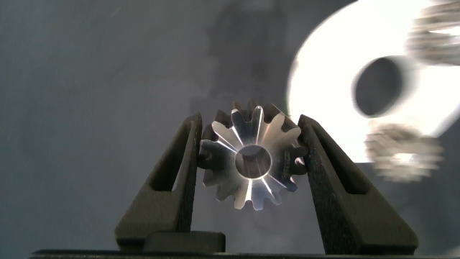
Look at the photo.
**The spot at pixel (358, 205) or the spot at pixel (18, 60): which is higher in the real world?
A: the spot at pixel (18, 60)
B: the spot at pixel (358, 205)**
B

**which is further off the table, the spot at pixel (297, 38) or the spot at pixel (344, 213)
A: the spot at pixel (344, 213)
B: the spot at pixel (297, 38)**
A

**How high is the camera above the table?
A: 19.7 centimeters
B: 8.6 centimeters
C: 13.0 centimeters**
A

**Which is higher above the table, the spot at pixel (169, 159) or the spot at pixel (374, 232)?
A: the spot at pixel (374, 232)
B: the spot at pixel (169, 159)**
A

